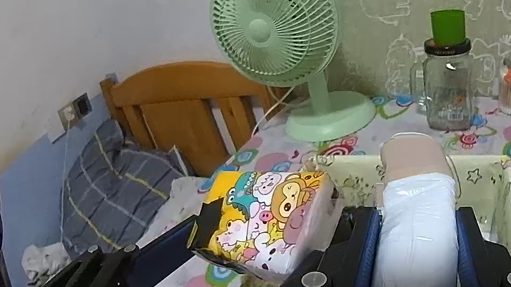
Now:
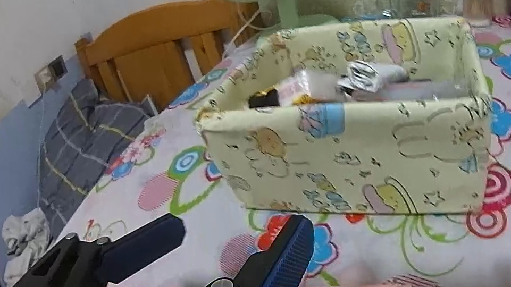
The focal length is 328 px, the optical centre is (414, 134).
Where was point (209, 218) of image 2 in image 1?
out of view
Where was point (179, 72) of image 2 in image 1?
[207, 130]
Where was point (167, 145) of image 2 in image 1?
hidden
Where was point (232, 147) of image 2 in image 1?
out of view
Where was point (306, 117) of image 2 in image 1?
out of view
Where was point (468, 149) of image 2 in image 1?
out of view
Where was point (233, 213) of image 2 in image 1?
out of view
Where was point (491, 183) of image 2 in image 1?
out of view
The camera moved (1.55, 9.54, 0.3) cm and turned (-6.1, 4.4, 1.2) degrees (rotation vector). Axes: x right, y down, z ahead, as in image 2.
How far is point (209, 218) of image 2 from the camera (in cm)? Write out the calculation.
Match in image 1: out of view, so can't triangulate
Estimated depth ≈ 23.8 cm
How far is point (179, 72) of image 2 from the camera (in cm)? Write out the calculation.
Match in image 1: (207, 130)
Lens distortion: too large to triangulate
Estimated depth ≈ 75.4 cm
